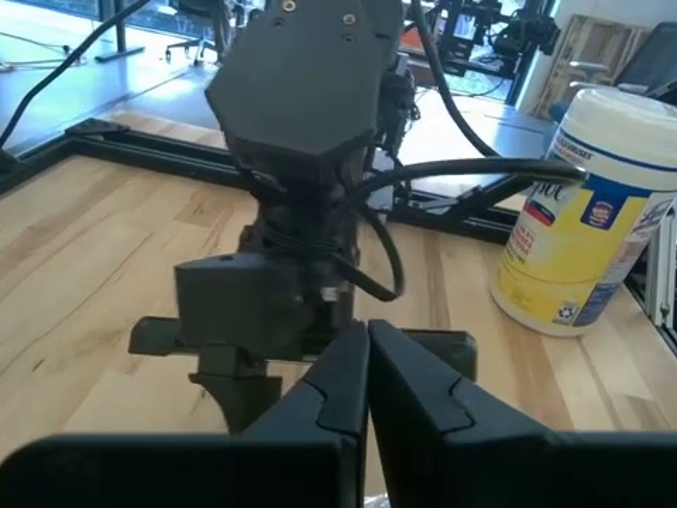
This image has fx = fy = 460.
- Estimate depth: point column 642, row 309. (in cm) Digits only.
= 51
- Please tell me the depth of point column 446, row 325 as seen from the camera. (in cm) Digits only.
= 43
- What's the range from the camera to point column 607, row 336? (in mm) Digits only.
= 457
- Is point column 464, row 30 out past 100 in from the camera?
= no
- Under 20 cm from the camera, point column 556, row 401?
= no
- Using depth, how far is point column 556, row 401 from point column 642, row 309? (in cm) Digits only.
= 22
